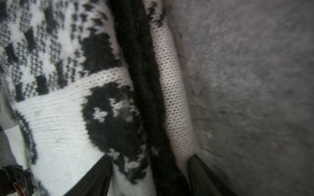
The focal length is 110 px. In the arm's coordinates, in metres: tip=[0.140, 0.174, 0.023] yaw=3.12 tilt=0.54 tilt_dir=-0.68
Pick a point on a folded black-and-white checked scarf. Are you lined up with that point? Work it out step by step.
Folded black-and-white checked scarf: at (59, 135)
Going straight down, the gripper lands at: (153, 159)
Gap right in the picture ≈ -0.103 m
Gap up in the picture ≈ 0.007 m
Picture right, in the arm's axes = (cos(yaw), sin(yaw)) = (cos(3.12), sin(3.12)) = (-1.000, 0.022)
Picture up, in the arm's axes = (-sin(yaw), cos(yaw)) = (-0.022, -1.000)
Move = gap right · picture right + gap up · picture up = -0.103 · (-1.000, 0.022) + 0.007 · (-0.022, -1.000) = (0.103, -0.009) m
Target = tip + move = (0.140, 0.174) + (0.103, -0.009) = (0.243, 0.165) m
Distance to move = √(0.103² + (-0.009)²) = 0.103 m
Lined up (within 0.02 m)? 0.103 ≥ 0.02, so no
